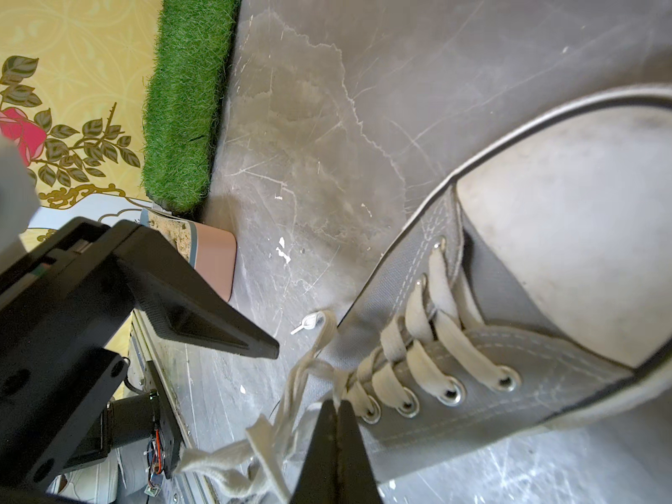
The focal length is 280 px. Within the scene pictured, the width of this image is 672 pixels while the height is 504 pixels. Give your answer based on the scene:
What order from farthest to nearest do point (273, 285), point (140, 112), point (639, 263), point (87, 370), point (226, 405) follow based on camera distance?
point (140, 112)
point (226, 405)
point (273, 285)
point (87, 370)
point (639, 263)

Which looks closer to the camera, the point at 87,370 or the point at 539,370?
the point at 539,370

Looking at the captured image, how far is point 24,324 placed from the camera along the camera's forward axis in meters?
0.10

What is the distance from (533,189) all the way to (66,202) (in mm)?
777

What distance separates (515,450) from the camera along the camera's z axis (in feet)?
0.40

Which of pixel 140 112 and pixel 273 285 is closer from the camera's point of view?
pixel 273 285

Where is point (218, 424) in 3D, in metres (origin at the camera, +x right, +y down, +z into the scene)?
(-0.134, 0.182, 0.317)

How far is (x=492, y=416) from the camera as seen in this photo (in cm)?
9.2

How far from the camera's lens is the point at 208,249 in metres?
0.28

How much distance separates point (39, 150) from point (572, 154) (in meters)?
0.78

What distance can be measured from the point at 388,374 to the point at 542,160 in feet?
0.27

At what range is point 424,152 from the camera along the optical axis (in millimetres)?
158

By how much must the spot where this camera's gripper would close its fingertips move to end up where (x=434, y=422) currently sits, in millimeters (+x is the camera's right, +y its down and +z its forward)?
(36, 5, 5)

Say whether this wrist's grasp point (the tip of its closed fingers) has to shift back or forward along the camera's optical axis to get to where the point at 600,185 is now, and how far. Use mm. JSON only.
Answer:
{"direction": "back", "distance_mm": 20}

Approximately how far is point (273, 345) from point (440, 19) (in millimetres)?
185

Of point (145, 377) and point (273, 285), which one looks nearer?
point (273, 285)

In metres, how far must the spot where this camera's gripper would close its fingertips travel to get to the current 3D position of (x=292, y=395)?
0.03

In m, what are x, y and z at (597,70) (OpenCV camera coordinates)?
(0.099, -0.064, 0.110)

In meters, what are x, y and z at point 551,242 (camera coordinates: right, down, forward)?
(0.060, -0.003, 0.081)

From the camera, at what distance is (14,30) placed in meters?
0.46

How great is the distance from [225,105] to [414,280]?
0.34 m

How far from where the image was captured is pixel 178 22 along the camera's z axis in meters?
0.45

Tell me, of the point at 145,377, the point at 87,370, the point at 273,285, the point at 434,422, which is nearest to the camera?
the point at 434,422

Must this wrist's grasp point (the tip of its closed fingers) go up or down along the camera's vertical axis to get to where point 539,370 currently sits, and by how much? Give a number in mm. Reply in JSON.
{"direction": "up", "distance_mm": 19}

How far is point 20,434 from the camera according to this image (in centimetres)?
10.6

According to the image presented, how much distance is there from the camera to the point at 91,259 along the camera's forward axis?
11.6 cm

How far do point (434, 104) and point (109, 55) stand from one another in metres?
0.67
